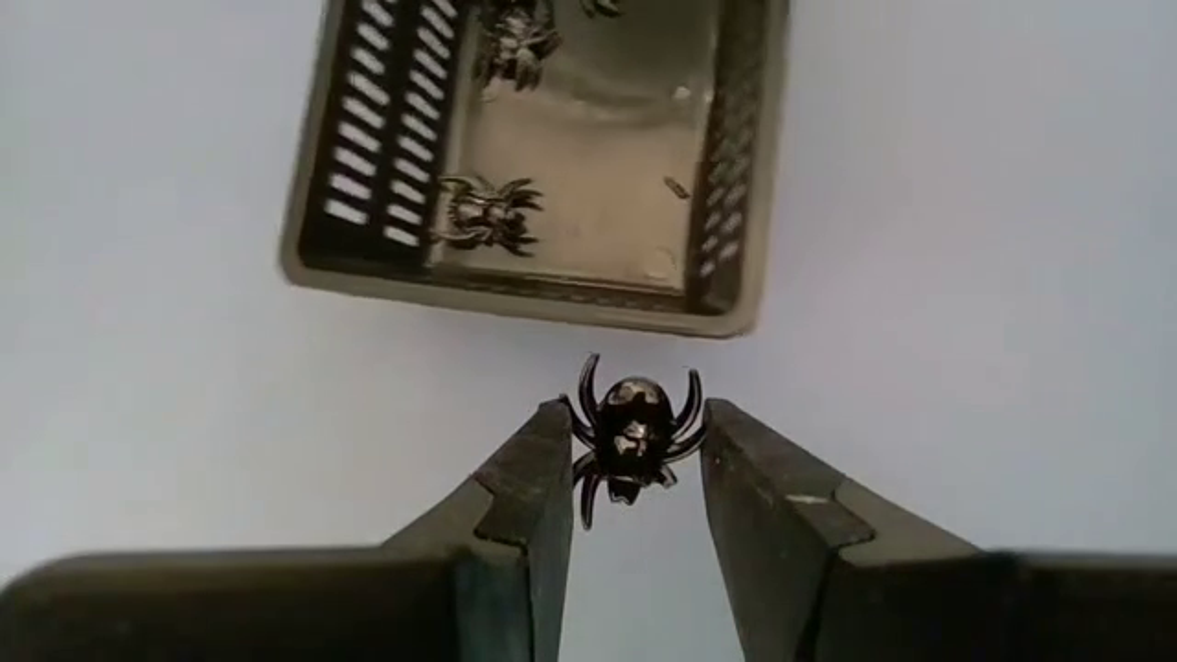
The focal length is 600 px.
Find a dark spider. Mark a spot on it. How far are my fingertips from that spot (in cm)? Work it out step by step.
Where the fingertips would meet: at (643, 432), depth ≈ 10.9 cm
Dark spider: at (488, 221), depth ≈ 19.2 cm
Forward = object depth - fingertip depth = 19.2 - 10.9 = 8.3 cm
Right of the fingertips ≈ -4.2 cm
Down from the fingertips ≈ -5.3 cm
Total distance = √(forward² + right² + down²) = √(8.3² + (-4.2)² + (-5.3)²) = 10.7 cm
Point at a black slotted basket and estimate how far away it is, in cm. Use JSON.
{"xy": [365, 192], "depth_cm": 16.6}
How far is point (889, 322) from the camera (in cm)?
17.3
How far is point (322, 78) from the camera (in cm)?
15.0
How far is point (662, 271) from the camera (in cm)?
18.3
